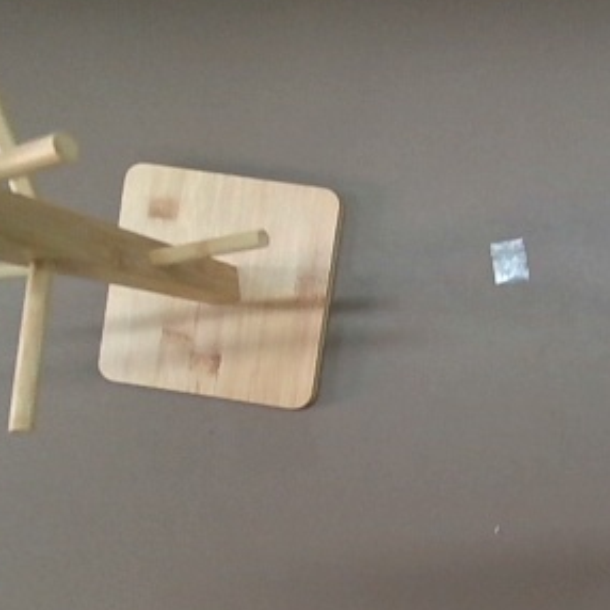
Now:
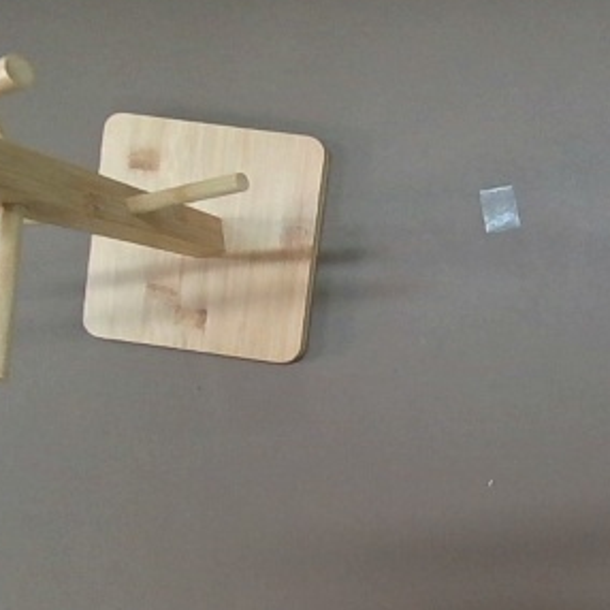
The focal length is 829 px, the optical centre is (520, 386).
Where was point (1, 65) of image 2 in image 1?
[48, 142]
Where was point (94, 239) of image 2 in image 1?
[113, 287]
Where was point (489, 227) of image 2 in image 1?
[499, 279]
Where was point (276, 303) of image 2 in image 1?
[289, 350]
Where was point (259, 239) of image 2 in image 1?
[273, 288]
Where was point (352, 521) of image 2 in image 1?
[359, 566]
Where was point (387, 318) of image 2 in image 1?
[397, 366]
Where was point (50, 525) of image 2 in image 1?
[59, 566]
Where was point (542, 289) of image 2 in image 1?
[550, 339]
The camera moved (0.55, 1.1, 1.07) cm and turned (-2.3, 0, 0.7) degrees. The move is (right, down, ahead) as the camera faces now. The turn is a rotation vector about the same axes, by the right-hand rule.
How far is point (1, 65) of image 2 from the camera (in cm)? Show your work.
Same point in image 1: (48, 142)
Lens distortion: too large to triangulate
Depth by eye ≈ 25.3 cm
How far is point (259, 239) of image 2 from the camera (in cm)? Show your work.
Same point in image 1: (273, 288)
Lens distortion: small
With the camera's turn undone = (273, 288) rotated by (2.3, 0, -0.7) degrees = (270, 257)
Disparity in y = 257 - 239 = 18 px
Pixels from centre = 257 - 386 = -129 px
Depth = (focal length · move down - pixels from centre · move ahead) / disparity = (829 · 1.1 - (-129) · 1.07) / 18 = (911.9 - (-138.03)) / 18 = 1049.93 / 18 = 58.3 cm
